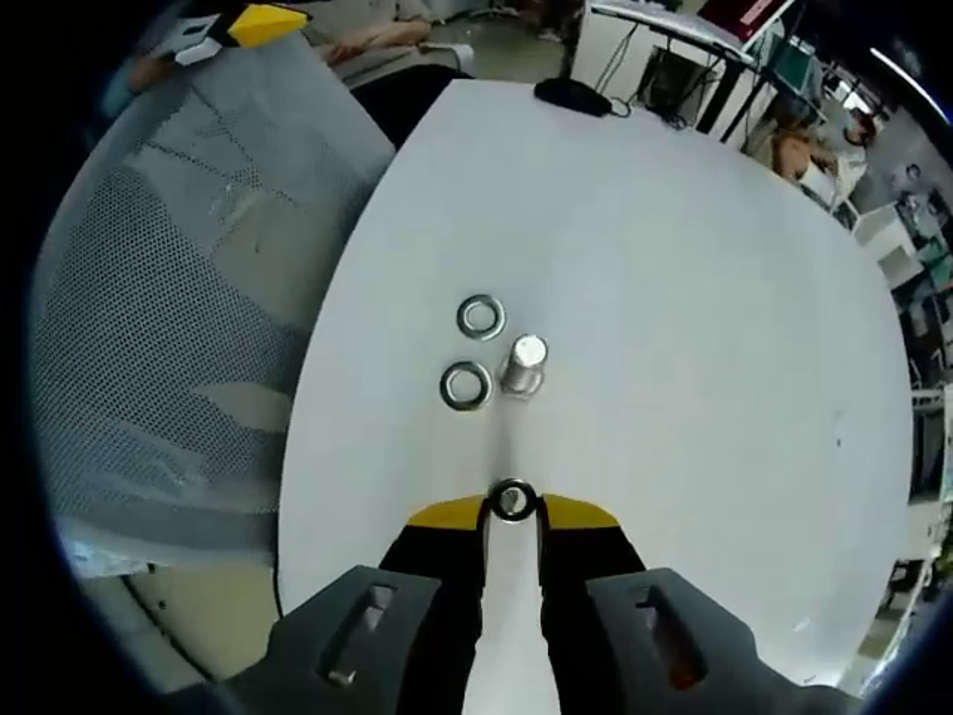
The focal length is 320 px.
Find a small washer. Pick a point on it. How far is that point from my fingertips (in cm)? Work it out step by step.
Where the fingertips would meet: pixel (526, 485), depth ≈ 12.8 cm
Small washer: pixel (478, 301), depth ≈ 23.8 cm
Ahead = object depth − fingertip depth = 23.8 − 12.8 = 11.0 cm
Right of the fingertips ≈ -2.8 cm
Down from the fingertips ≈ -9.8 cm
Distance = √(ahead² + right² + down²) = √(11.0² + (-2.8)² + (-9.8)²) = 15.0 cm
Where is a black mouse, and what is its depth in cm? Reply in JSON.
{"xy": [568, 93], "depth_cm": 31.6}
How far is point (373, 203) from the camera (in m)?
0.270
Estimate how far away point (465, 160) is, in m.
0.290
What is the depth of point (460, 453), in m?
0.209
